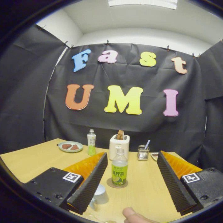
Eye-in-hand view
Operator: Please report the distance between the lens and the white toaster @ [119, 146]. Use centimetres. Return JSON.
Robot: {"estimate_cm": 58}
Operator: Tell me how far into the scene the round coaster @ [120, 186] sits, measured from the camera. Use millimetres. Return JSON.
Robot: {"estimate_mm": 303}
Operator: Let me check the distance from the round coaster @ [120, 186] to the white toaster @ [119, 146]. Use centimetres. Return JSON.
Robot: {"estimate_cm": 30}
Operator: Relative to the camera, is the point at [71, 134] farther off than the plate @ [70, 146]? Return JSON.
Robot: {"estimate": true}
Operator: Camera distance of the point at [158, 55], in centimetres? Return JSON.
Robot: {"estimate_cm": 94}
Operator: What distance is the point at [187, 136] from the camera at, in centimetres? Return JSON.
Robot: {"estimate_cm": 74}
